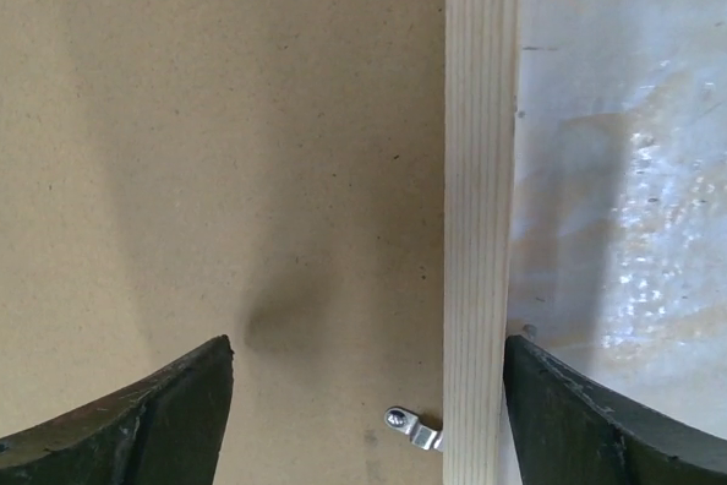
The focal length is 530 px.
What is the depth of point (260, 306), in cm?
16.1
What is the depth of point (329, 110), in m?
0.14
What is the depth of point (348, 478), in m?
0.18
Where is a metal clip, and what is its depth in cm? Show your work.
Position in the image: (400, 418)
Opposite edges: (387, 410), (442, 449)
Size in the image = sqrt((442 - 387)^2 + (449 - 410)^2) = 67 px
Physical size ≈ 2.1 cm
Depth = focal length * physical size / size in the image = 530 * 2.1 / 67 = 16.6 cm
